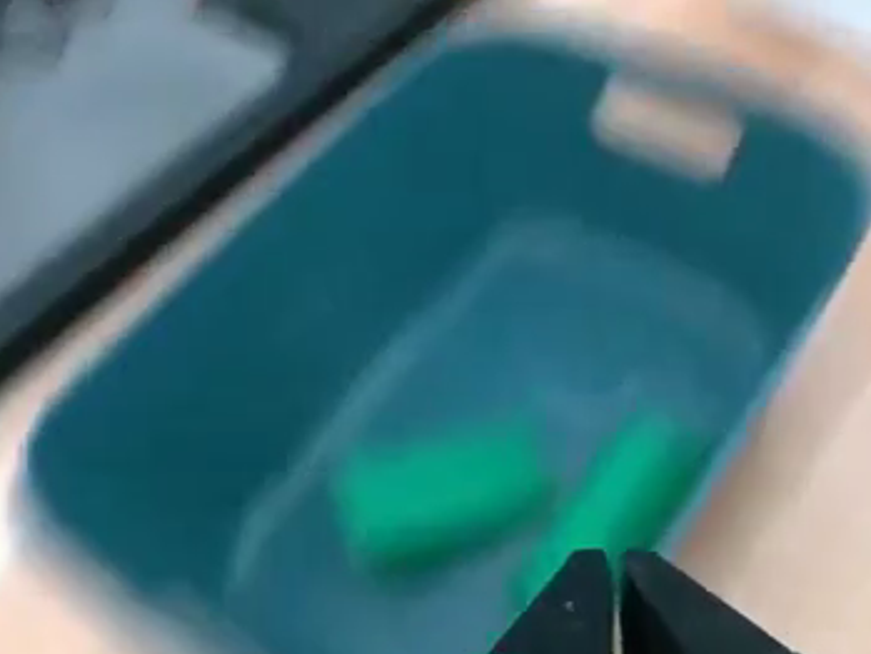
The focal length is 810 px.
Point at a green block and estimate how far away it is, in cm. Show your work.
Pixel: (435, 495)
Edge pixels: (339, 520), (549, 475)
Span in the image = √((549 − 339)² + (520 − 475)²) = 215 px
Actual span ≈ 6.4 cm
Distance from the camera = focal length × actual span ÷ span in the image = 810 × 6.4 ÷ 215 = 24.1 cm
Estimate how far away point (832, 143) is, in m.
0.208
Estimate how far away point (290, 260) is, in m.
0.232
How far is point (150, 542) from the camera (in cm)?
21.4
